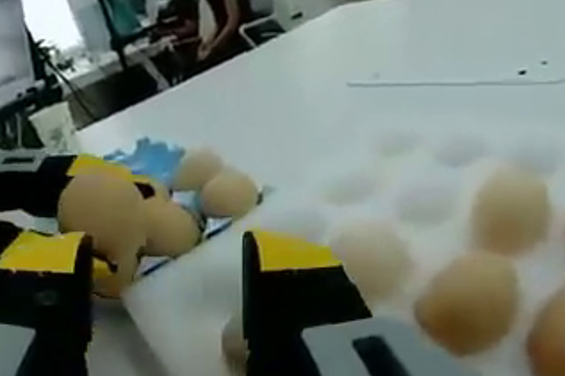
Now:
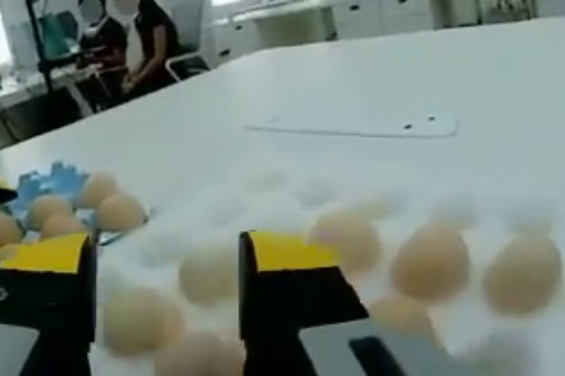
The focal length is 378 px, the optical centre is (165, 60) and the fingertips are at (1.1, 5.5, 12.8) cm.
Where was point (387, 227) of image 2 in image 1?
[543, 184]
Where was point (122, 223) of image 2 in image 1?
[232, 205]
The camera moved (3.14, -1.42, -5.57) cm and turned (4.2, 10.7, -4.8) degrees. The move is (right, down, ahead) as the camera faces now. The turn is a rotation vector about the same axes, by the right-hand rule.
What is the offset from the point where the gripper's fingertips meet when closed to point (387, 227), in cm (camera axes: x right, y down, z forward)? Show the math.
In image 1: (543, 184)
Lens distortion: too large to triangulate
Depth by eye ≈ 18.0 cm
Right of the camera ≈ 13.2 cm
Down from the camera ≈ 9.9 cm
Offset = (right, down, depth) - fingertips = (13.2, 9.9, 18.0) - (1.1, 5.5, 12.8) = (12.1, 4.4, 5.2) cm
Between the fingers? no
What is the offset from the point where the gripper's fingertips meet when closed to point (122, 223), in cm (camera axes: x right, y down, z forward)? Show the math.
In image 1: (232, 205)
Lens distortion: too large to triangulate
Depth by eye ≈ 26.8 cm
Right of the camera ≈ -3.3 cm
Down from the camera ≈ 12.5 cm
Offset = (right, down, depth) - fingertips = (-3.3, 12.5, 26.8) - (1.1, 5.5, 12.8) = (-4.4, 7.0, 14.0) cm
Between the fingers? no
